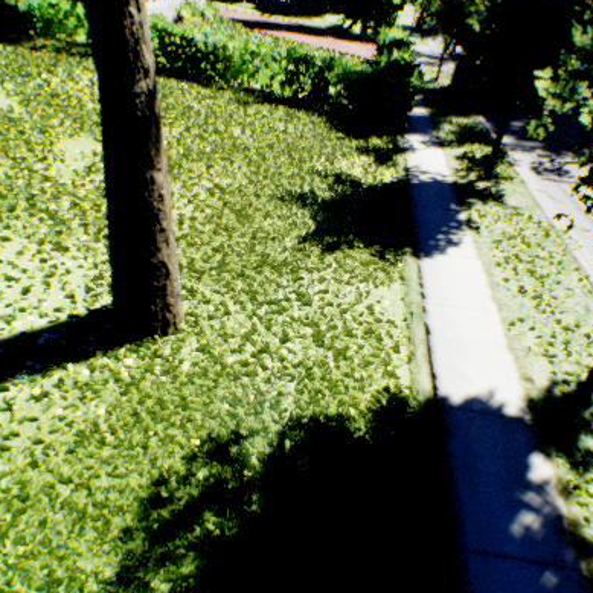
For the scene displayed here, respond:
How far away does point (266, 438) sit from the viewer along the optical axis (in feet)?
16.6

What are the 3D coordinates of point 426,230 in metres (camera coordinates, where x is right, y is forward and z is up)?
(2.66, 9.97, 1.34)

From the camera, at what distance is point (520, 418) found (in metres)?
5.82

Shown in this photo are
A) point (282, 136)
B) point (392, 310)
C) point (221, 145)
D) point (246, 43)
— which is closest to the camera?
point (392, 310)

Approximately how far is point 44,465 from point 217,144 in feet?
30.5

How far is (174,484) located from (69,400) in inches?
58.2

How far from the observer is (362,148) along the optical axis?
14106 mm

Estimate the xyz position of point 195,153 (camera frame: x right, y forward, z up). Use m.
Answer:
(-2.29, 11.16, 3.27)

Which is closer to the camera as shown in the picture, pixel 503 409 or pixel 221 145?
pixel 503 409

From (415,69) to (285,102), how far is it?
433cm

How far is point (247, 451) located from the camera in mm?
4854

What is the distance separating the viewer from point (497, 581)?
4.19 m

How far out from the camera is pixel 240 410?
17.3ft

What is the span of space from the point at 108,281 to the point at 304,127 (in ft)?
31.7

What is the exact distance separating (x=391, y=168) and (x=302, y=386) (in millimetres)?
8939

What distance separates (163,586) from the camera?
379 centimetres

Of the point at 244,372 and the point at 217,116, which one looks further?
the point at 217,116

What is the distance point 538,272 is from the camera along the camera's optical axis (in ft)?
29.2

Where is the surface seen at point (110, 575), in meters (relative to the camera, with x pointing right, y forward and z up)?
(-1.41, 3.71, -2.12)

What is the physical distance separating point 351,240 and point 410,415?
4.32 meters

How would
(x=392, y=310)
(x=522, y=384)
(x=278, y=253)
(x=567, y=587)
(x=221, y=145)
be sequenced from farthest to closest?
(x=221, y=145) → (x=278, y=253) → (x=392, y=310) → (x=522, y=384) → (x=567, y=587)

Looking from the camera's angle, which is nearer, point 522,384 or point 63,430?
point 63,430

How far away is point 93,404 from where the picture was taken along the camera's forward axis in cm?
498
